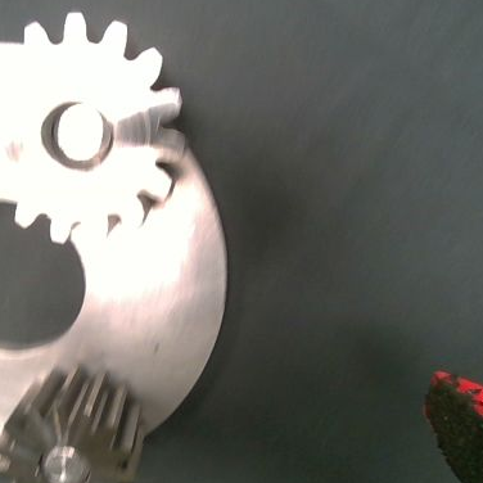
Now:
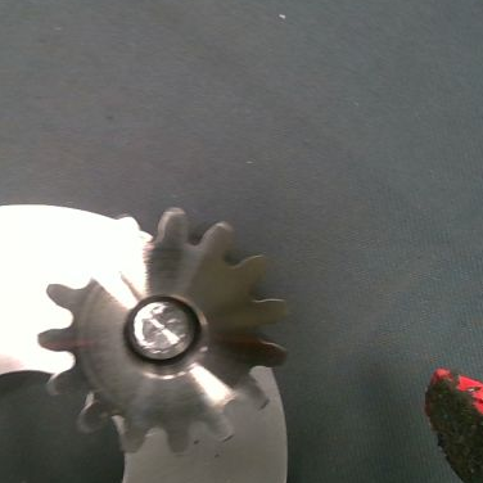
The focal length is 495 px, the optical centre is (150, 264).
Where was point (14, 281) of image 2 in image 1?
out of view
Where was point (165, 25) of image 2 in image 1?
out of view
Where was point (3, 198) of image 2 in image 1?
out of view
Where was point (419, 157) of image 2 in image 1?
out of view
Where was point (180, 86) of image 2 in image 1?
out of view
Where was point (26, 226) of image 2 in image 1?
out of view
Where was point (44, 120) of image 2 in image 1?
out of view
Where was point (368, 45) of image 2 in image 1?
out of view
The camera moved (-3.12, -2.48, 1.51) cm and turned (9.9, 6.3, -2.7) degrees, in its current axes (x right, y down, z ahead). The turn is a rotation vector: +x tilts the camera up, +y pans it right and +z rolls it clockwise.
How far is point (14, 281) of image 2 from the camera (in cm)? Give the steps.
In image 1: out of view, so can't triangulate
Depth by eye ≈ 12.9 cm
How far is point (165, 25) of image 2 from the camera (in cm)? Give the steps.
In image 1: out of view, so can't triangulate
Depth by eye ≈ 13.1 cm
